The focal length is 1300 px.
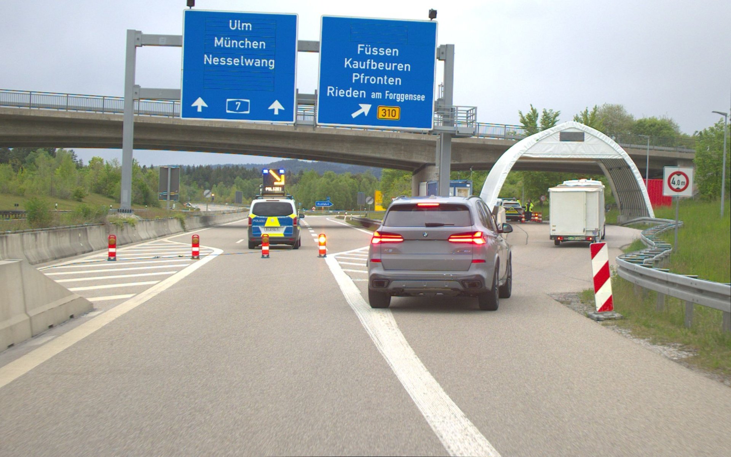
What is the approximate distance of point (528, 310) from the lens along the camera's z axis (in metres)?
20.5

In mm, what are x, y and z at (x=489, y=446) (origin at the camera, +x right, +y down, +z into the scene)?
(816, 1436, 8458)

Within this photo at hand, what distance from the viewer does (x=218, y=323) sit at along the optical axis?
17.5 meters

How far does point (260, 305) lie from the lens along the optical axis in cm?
2071

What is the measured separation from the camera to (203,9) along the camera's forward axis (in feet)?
196

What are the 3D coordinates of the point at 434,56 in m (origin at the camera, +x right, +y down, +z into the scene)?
(3.31, -7.67, 60.15)

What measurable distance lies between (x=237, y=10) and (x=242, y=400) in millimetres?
50635

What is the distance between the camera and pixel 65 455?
26.7ft

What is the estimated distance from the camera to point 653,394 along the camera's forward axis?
1107 centimetres

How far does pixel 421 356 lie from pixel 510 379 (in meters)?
2.05

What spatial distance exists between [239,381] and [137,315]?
7196 millimetres

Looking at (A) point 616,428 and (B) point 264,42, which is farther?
(B) point 264,42

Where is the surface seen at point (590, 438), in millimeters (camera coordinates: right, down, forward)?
(1545, 1449, 8856)

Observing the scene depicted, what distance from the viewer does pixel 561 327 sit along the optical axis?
1757 cm

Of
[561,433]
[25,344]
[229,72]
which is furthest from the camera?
[229,72]

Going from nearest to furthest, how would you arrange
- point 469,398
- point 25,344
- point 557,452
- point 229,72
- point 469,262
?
point 557,452, point 469,398, point 25,344, point 469,262, point 229,72

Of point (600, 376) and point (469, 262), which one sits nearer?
point (600, 376)

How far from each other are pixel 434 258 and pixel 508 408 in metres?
8.66

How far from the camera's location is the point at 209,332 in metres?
16.2

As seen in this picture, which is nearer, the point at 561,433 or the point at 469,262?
the point at 561,433

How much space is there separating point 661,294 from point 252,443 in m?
11.5

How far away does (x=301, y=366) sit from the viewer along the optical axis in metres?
12.7

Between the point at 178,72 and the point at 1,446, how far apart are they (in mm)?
52117
